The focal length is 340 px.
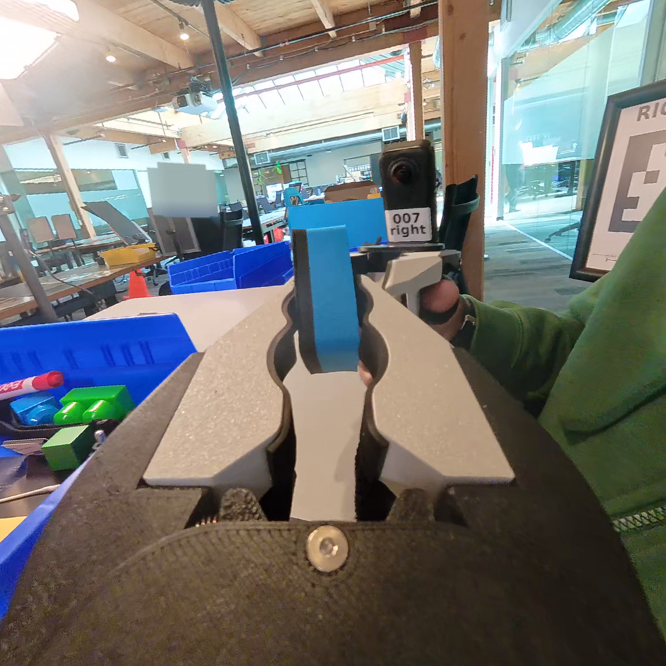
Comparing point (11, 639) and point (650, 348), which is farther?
point (650, 348)

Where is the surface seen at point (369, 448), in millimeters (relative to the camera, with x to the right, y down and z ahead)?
(8, 25, 76)

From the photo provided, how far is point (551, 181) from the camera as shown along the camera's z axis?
429.3 cm

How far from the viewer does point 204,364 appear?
0.089 m

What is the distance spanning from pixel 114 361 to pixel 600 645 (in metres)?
0.403

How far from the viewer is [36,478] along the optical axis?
28.4 cm

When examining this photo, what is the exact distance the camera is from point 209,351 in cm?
9.3

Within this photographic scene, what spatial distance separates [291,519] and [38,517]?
0.459 ft

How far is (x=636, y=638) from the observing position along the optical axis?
48 mm

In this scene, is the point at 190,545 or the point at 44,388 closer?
the point at 190,545

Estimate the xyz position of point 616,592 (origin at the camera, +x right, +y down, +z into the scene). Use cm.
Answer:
(4.0, 3.7, 5.2)

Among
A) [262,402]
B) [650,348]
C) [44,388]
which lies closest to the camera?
[262,402]

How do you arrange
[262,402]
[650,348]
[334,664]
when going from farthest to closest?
[650,348], [262,402], [334,664]

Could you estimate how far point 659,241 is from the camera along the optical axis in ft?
0.822

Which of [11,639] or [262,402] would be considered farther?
[262,402]

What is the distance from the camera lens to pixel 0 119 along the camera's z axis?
23.26 inches

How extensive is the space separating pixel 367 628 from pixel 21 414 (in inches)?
16.80

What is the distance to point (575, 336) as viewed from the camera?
35.6 centimetres

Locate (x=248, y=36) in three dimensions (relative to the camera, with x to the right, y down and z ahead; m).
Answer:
(-1.253, -4.359, 4.775)

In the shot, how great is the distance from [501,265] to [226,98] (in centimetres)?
309.6

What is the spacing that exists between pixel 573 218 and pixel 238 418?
5.413m

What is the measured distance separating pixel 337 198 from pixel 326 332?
1.132m

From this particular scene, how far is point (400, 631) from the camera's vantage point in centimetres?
4.5
